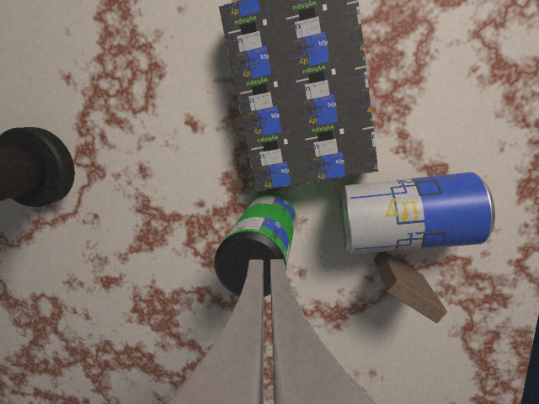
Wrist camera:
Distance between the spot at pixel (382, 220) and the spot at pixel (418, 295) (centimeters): 7.3
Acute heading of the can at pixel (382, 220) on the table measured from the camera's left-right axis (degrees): 8
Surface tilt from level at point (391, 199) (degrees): 43
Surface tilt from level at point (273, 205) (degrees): 90
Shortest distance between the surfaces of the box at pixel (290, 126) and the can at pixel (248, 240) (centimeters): 1.1
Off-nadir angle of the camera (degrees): 16
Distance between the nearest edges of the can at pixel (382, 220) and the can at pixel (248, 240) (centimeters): 4.7
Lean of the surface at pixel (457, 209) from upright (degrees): 73
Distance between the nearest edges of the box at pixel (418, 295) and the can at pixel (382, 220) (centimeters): 1.4
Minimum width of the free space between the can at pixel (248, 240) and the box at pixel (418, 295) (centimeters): 9.3
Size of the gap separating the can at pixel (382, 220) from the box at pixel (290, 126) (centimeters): 1.1
